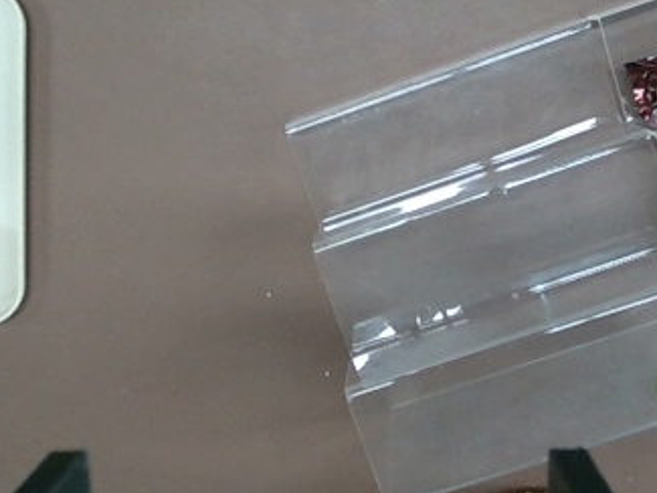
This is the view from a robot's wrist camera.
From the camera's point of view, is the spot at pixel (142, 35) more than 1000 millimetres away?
No.
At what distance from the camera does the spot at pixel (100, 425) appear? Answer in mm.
656
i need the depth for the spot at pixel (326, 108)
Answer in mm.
579
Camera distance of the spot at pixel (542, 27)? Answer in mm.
550
